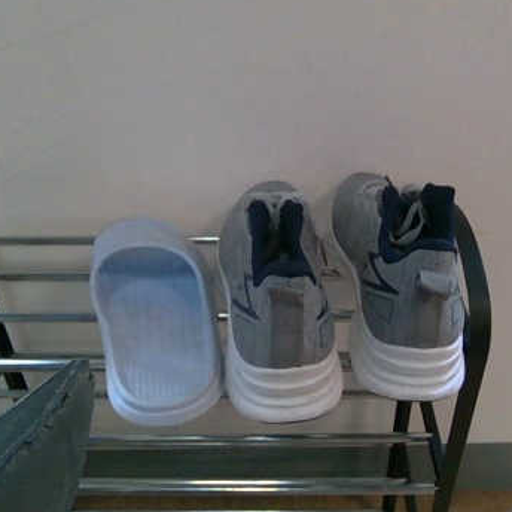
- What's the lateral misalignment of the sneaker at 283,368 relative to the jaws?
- 1.5 cm to the left, more or less.
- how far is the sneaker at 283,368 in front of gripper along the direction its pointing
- It's 23.7 cm.
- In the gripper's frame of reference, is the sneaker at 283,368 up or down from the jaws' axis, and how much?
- The gripper should go 20.7 cm down.
